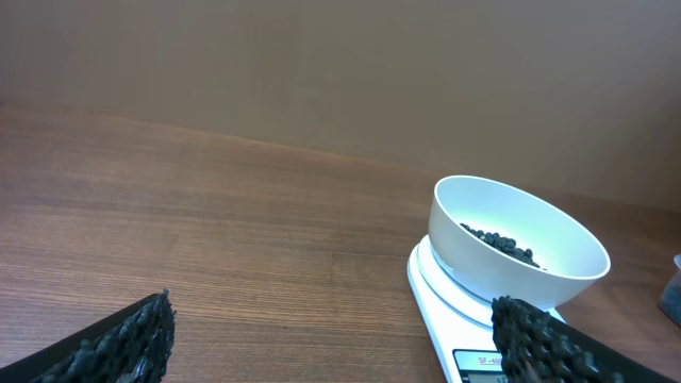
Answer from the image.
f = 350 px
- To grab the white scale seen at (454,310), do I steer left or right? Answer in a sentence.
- The white scale seen at (454,310) is positioned to the gripper's right.
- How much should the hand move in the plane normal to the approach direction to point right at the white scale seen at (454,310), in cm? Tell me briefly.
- You'd move 10.4 cm to the right and 16.4 cm down.
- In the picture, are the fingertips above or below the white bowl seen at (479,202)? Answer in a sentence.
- The fingertips appear below the white bowl seen at (479,202) in the picture.
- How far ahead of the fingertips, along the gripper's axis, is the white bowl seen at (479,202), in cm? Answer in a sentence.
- In the gripper's forward direction, the gap from the tips to the white bowl seen at (479,202) measures 29.3 cm.
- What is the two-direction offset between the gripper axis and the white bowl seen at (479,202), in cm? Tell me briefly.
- Go 16.3 cm to the right and 11.9 cm down.
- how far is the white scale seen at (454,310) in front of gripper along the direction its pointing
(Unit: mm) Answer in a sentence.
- Moving straight along its axis, the tool tip reaches the level of the white scale seen at (454,310) after 166 mm.
